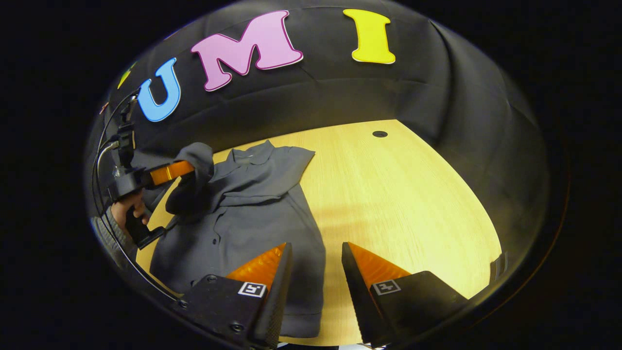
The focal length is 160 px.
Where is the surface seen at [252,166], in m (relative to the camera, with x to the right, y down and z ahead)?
(-0.200, -0.050, 0.498)

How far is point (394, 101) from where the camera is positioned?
1.667 ft

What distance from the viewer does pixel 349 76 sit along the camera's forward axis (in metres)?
0.418

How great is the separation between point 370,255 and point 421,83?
0.720 metres

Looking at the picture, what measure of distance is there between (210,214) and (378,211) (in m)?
0.407

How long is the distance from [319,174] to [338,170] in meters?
0.049

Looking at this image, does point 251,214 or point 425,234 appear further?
point 251,214

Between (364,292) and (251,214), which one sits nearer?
(364,292)

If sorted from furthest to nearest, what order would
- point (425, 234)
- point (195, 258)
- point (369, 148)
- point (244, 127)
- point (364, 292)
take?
point (244, 127) → point (369, 148) → point (195, 258) → point (425, 234) → point (364, 292)

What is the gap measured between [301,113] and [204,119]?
0.408 metres

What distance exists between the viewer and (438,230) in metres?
0.200

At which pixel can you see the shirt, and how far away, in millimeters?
(252, 214), 329 millimeters

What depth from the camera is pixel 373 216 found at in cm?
26.6

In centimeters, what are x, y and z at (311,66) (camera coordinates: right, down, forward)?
(0.0, -41.3, 37.9)

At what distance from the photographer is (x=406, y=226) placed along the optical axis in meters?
0.229

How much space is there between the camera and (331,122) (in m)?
0.603

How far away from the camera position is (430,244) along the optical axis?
7.29 inches

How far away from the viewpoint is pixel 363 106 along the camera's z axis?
0.535 meters
